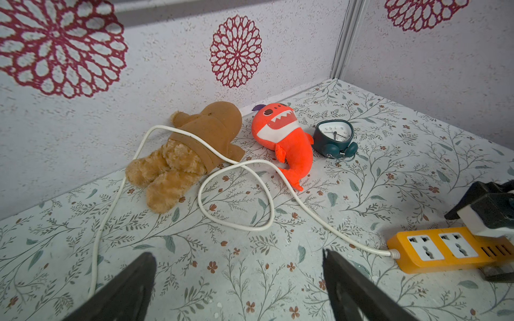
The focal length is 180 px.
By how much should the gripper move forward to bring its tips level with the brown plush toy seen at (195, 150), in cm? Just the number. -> 26.9
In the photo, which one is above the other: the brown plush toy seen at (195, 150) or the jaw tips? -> the brown plush toy seen at (195, 150)
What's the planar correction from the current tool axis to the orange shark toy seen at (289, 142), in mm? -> 100 right, 63 down
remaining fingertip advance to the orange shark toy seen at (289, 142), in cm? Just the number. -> 31.2
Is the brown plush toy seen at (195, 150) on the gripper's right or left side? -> left
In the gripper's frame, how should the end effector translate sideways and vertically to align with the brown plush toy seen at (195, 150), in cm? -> 10.0 left, 6.3 down
